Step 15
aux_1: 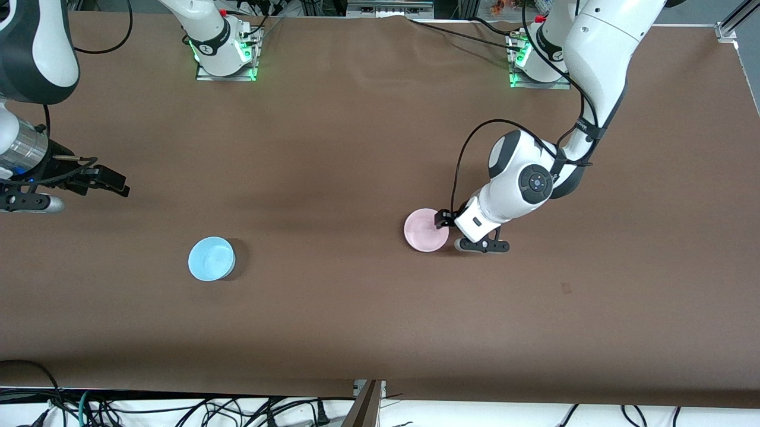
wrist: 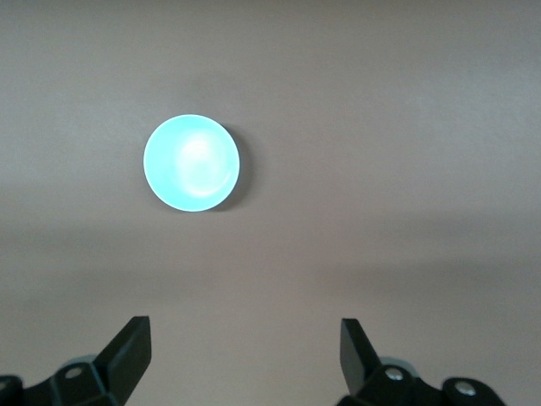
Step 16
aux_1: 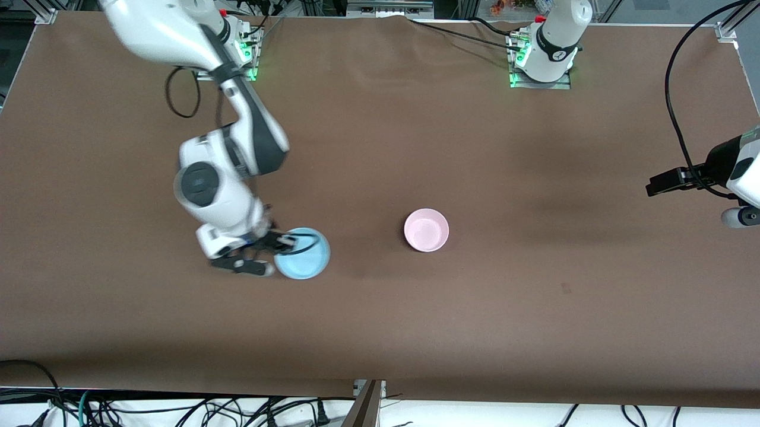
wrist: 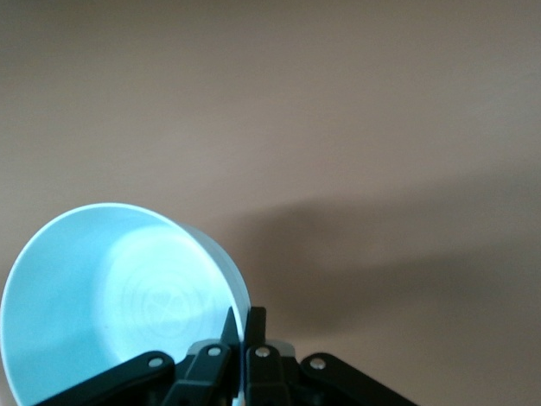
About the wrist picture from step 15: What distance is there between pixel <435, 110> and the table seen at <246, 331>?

My estimate is 0.398 meters.

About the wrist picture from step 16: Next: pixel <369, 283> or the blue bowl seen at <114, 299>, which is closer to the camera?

The closer one is the blue bowl seen at <114, 299>.

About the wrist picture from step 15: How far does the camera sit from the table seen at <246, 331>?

Estimated at 0.483 meters.

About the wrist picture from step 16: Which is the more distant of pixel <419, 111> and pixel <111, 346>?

That would be pixel <419, 111>.

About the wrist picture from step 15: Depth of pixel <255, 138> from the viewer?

0.450 meters or so.

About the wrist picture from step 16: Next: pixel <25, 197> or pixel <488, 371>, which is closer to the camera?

Pixel <488, 371> is closest.

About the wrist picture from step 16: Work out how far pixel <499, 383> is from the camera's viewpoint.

0.289 meters or so.

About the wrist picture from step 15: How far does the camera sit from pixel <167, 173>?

0.446 meters from the camera.

